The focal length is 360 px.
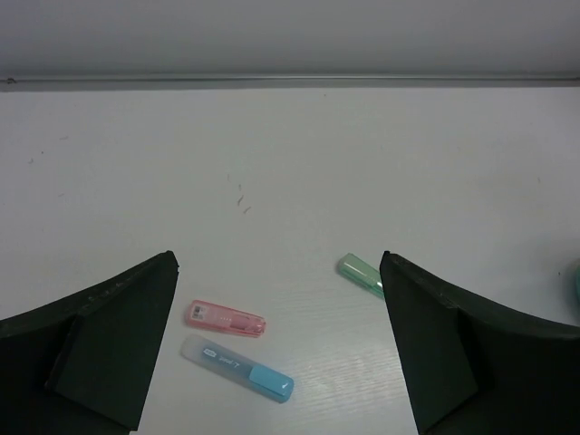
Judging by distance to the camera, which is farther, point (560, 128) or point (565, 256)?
point (560, 128)

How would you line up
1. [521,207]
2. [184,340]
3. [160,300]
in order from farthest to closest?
[521,207]
[184,340]
[160,300]

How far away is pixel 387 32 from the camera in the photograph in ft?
2.008

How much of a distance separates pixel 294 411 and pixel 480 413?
319mm

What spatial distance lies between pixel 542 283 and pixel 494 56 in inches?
18.49

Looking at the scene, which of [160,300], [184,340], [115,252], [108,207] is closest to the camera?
[160,300]

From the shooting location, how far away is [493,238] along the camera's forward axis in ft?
1.612

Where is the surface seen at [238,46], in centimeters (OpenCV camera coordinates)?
(-9.1, -28.5, 58.8)

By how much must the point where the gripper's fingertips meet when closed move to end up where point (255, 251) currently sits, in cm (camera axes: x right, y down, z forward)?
(-4.0, 2.2, 28.5)

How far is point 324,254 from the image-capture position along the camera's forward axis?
44.5 centimetres

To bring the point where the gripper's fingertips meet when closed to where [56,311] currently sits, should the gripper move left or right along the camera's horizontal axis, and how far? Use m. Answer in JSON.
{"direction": "left", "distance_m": 0.052}

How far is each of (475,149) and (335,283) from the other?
0.347 meters

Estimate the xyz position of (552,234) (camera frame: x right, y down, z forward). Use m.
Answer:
(0.375, 0.024, 0.509)

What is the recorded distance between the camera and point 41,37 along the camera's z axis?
0.519 meters

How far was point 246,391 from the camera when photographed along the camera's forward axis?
0.355 m

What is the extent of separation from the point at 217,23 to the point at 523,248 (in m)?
0.562

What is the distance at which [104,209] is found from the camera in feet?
1.431

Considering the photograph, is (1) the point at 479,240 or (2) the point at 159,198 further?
(1) the point at 479,240

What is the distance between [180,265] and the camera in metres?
0.413

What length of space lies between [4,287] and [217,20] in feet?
1.500

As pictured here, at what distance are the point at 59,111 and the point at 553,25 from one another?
0.861 meters

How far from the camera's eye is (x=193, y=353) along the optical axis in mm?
361

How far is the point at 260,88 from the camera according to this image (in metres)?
0.587

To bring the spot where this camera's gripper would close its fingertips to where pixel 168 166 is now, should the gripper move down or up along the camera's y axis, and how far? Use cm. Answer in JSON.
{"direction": "up", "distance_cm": 8.9}

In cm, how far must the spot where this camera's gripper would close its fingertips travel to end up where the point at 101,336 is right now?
7.2

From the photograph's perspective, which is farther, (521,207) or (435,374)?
(521,207)

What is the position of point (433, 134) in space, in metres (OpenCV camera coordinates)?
(0.231, -0.137, 0.582)
